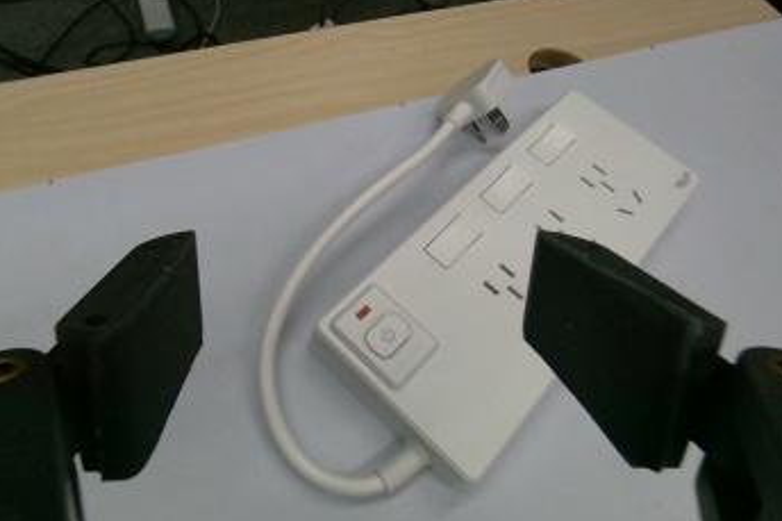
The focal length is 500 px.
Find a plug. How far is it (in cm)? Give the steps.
Location: (478, 94)
Edges: (463, 126), (510, 79)
Span in the image = √((510 - 463)² + (126 - 79)²) = 66 px
Physical span ≈ 3.7 cm
Depth = focal length × physical span / span in the image = 500 × 3.7 / 66 = 28.0 cm
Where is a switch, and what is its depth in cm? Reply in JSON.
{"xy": [558, 139], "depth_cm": 26.1}
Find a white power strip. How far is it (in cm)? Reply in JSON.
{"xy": [421, 342], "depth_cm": 20.0}
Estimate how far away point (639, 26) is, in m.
0.393
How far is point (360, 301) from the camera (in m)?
0.205
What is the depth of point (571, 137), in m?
0.263
